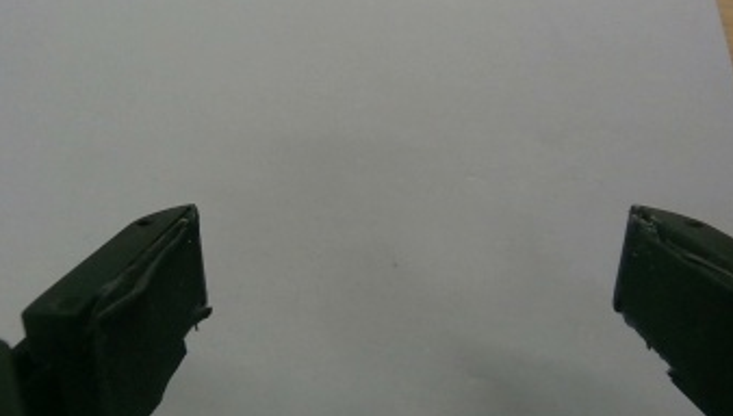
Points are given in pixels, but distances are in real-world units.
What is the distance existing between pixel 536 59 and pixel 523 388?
14.1 cm

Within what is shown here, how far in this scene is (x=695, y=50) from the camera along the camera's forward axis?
0.682 ft

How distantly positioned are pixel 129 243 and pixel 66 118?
0.148 m

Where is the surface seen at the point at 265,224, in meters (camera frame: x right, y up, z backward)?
(-0.034, -0.006, -0.162)

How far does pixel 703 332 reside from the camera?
2.88 inches

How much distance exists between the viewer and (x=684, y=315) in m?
0.077

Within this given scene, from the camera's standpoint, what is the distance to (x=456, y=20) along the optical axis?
0.730 ft

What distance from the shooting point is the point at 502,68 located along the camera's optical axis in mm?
203

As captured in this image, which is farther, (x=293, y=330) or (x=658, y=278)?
(x=293, y=330)

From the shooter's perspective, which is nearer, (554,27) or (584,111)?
(584,111)

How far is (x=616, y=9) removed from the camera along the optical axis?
0.226 m

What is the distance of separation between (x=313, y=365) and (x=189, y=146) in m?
0.098

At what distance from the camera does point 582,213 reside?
0.162 meters

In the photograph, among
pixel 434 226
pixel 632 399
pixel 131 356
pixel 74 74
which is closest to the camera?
pixel 131 356

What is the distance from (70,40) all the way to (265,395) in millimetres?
194

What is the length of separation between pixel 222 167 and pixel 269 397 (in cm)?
8.5

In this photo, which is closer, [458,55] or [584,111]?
[584,111]

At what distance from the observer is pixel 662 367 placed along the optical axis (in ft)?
0.438

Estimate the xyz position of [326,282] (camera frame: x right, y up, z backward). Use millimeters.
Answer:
(-13, -24, -150)

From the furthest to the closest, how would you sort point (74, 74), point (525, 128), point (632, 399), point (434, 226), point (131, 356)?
1. point (74, 74)
2. point (525, 128)
3. point (434, 226)
4. point (632, 399)
5. point (131, 356)

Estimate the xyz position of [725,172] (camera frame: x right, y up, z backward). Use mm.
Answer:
(132, 13, -171)

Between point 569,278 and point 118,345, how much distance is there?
129 mm

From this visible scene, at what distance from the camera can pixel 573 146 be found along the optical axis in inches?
7.02
